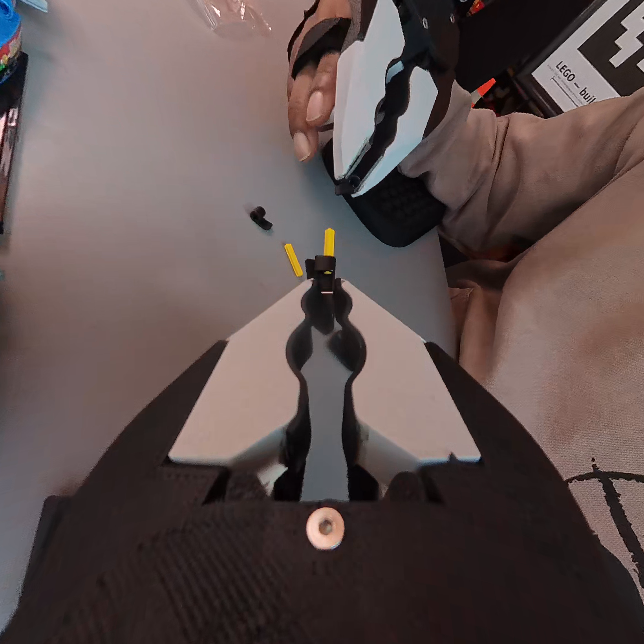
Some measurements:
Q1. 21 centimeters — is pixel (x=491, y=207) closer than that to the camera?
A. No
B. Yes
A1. A.

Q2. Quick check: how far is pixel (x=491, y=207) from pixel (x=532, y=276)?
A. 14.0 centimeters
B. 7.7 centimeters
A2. A.

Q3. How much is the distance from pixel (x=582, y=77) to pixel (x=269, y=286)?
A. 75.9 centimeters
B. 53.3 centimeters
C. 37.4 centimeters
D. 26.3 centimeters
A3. A.

